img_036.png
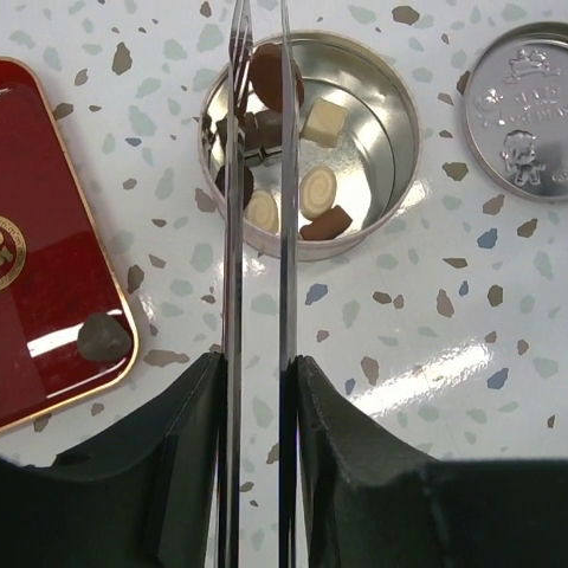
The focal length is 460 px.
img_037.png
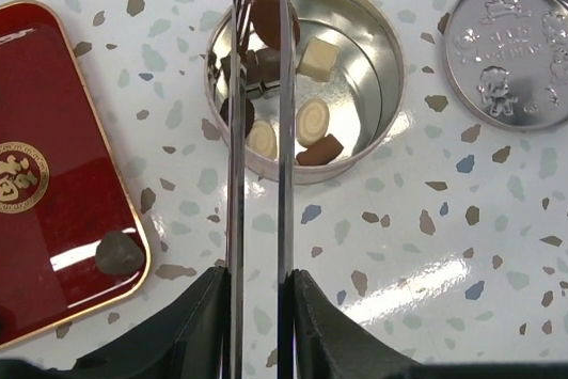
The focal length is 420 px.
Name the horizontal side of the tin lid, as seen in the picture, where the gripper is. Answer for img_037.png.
left

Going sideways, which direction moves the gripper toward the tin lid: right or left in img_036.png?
right

